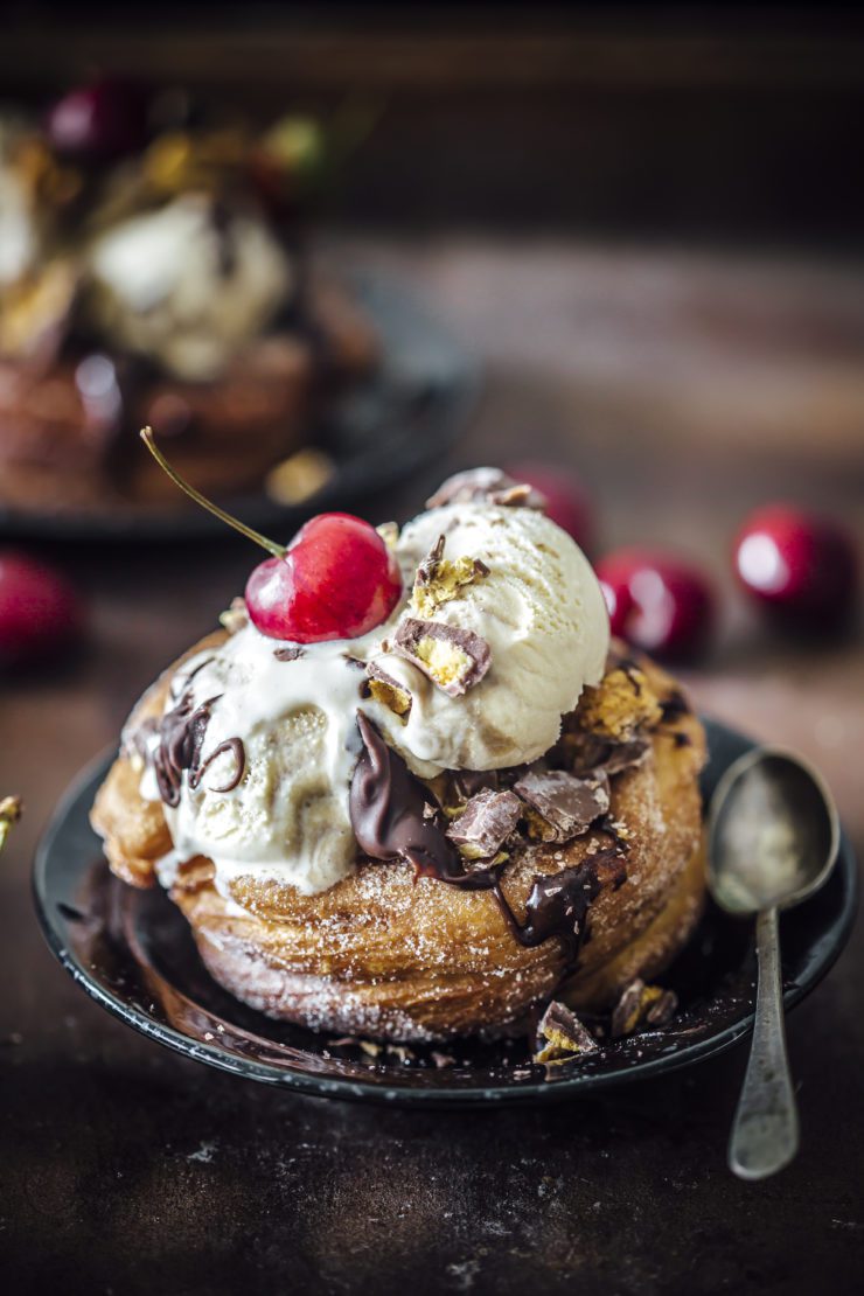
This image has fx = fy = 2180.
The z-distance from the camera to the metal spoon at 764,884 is 353 mm.
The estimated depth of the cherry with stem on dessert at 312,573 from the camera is 322 mm.
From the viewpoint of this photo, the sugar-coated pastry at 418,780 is 322 mm away.
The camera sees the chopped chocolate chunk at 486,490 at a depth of 350 mm.
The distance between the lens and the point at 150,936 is 346 mm.
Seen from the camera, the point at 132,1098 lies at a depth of 335 mm.
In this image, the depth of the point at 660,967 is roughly 339 mm.
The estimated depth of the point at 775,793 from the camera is 368 mm.
